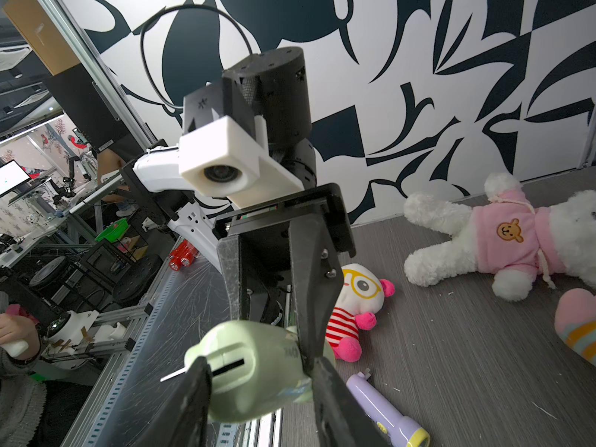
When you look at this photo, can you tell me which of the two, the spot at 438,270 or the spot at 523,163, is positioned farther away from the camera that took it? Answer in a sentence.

It would be the spot at 523,163.

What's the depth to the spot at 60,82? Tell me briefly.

Estimated at 596 millimetres.

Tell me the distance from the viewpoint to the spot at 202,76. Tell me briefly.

589 millimetres from the camera.

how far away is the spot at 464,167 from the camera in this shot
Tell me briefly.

712 millimetres from the camera.

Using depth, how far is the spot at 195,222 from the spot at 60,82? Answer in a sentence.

The distance is about 570 millimetres.

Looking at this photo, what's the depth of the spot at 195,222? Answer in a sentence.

That's 479 millimetres.

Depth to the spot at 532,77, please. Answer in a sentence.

The depth is 588 millimetres.

